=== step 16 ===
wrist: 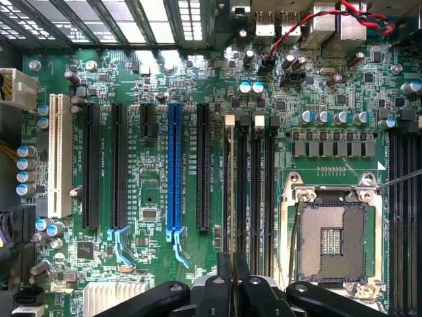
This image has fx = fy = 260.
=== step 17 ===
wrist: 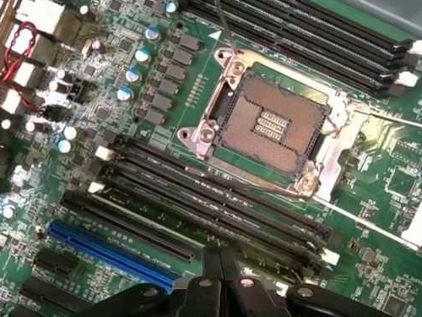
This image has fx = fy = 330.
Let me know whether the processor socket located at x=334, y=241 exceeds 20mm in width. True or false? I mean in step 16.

true

